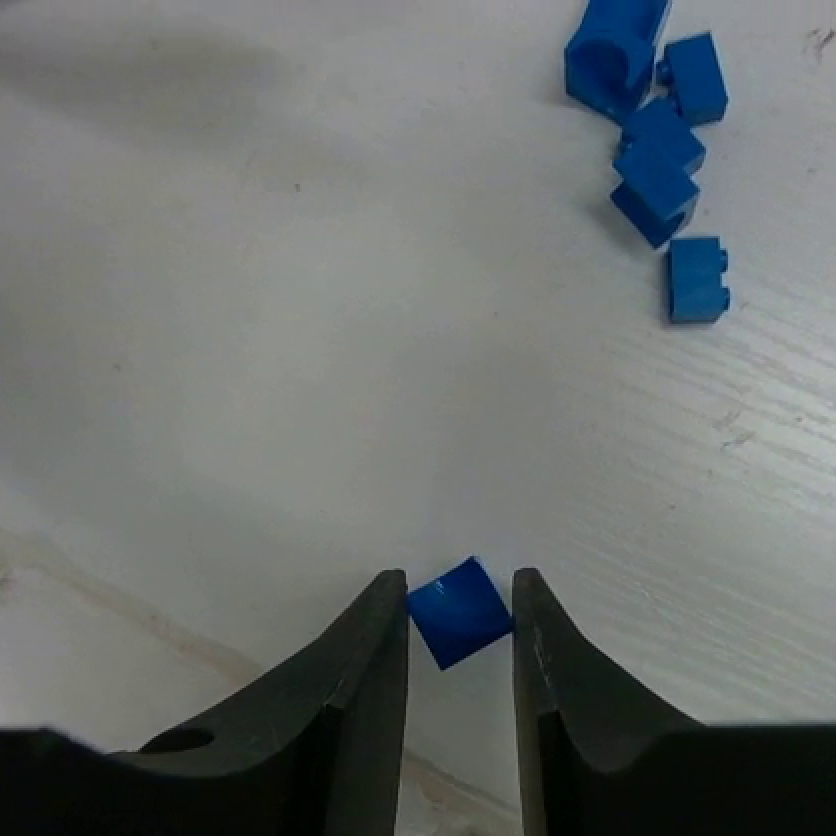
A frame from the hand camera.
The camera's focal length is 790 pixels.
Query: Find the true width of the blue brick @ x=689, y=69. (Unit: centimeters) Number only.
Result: 1.1
